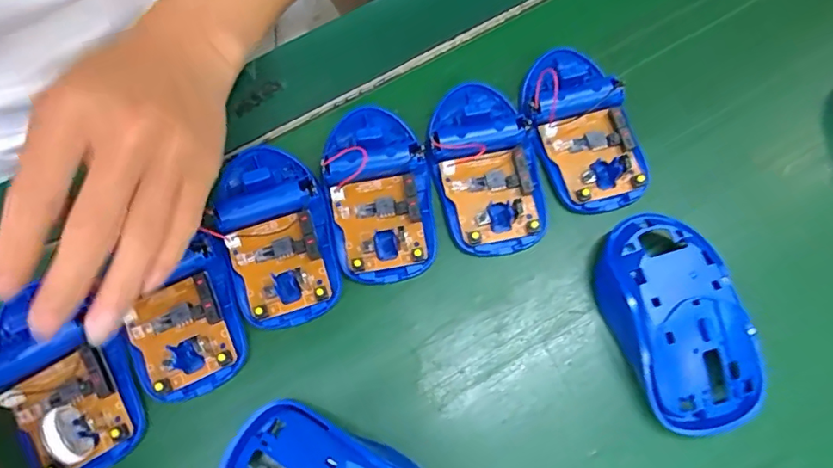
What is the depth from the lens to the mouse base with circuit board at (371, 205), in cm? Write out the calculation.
Edges: (361, 106), (401, 281)
Real size parallel to the image plane ≈ 9.5 cm
Size in pixels = √((401 - 361)² + (281 - 106)²) = 180 px
Focal length ≈ 530 px
Distance from the camera = focal length × real size / size in pixels = 530 × 9.5 / 180 = 28.0 cm
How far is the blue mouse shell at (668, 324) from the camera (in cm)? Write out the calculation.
Edges: (628, 217), (733, 429)
Real size parallel to the image plane ≈ 11.5 cm
Size in pixels = √((733 - 628)² + (429 - 217)²) = 237 px
Distance from the camera = focal length × real size / size in pixels = 530 × 11.5 / 237 = 25.7 cm
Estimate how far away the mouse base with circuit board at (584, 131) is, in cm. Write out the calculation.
Edges: (553, 49), (618, 209)
Real size parallel to the image plane ≈ 9.6 cm
Size in pixels = √((618 - 553)² + (209 - 49)²) = 173 px
Distance from the camera = focal length × real size / size in pixels = 530 × 9.6 / 173 = 29.4 cm
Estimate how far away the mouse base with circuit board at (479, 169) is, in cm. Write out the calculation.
Edges: (465, 82), (503, 254)
Real size parallel to the image plane ≈ 9.7 cm
Size in pixels = √((503 - 465)² + (254 - 82)²) = 176 px
Distance from the camera = focal length × real size / size in pixels = 530 × 9.7 / 176 = 29.2 cm
